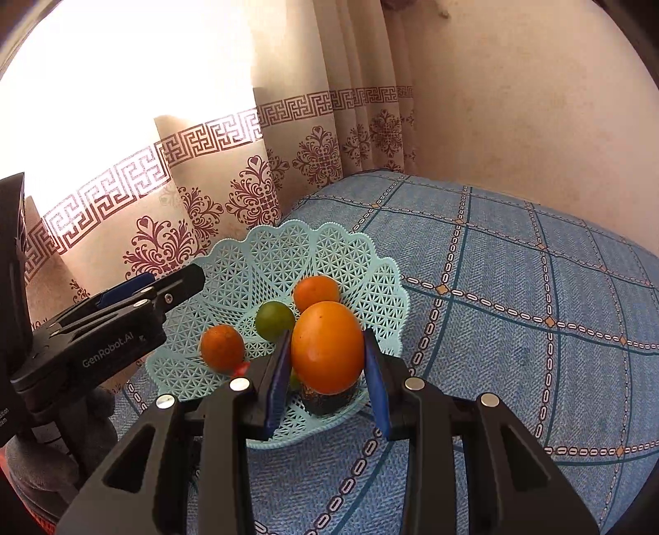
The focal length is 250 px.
**Question:** Please report the distance between the lens and the basket @ (358, 263).
Options: 12 centimeters | 23 centimeters
**Answer:** 23 centimeters

**Question:** Can you see whether the orange @ (327, 348) or the bed @ (535, 309) is farther from the camera?
Options: the orange | the bed
**Answer:** the bed

**Question:** How much distance separates the camera from pixel (301, 170)?
Options: 51 centimeters | 33 centimeters
**Answer:** 51 centimeters

**Question:** Is it more than 40 centimeters from the camera to pixel (158, 253)?
Options: Yes | No
**Answer:** No

